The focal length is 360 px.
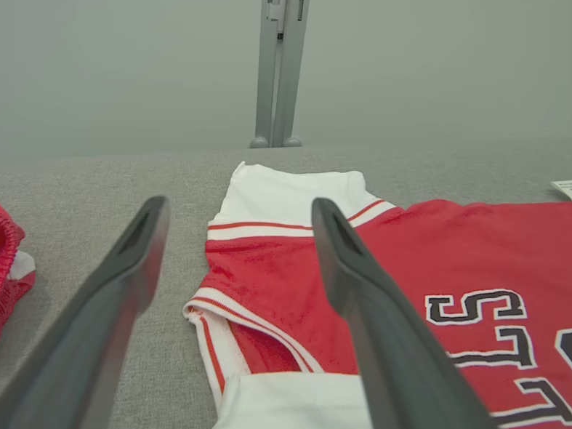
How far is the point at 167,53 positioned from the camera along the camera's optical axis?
1.958 feet

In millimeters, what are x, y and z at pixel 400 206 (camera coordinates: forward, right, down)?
(343, 103, -8)

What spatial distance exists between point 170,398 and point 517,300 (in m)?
0.23

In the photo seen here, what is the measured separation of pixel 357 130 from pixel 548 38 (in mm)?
420

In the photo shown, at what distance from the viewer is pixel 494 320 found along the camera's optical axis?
24.7 cm

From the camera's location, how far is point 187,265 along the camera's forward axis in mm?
254

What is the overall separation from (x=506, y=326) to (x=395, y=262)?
0.07 metres

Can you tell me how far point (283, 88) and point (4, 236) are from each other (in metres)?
0.59

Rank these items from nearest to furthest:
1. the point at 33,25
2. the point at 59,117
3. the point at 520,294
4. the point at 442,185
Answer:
1. the point at 520,294
2. the point at 442,185
3. the point at 33,25
4. the point at 59,117

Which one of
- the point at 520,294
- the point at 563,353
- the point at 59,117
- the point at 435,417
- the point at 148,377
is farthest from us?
the point at 59,117

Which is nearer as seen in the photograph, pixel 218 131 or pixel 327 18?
pixel 327 18

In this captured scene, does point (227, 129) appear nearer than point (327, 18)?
No

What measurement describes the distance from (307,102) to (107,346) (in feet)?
2.32

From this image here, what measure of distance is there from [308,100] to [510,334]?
574 mm

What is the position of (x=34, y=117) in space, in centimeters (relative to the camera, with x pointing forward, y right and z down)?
(59.6, -47.3, -18.3)

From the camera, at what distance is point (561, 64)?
0.82 metres

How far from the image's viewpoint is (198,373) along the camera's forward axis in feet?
0.64

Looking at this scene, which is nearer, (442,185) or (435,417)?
(435,417)

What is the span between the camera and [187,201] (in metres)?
0.32

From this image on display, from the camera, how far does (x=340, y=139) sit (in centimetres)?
79.5

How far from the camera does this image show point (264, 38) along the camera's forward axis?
628 mm

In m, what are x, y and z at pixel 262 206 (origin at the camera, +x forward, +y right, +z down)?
(0.303, -0.020, -0.007)

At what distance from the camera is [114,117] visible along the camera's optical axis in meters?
0.64
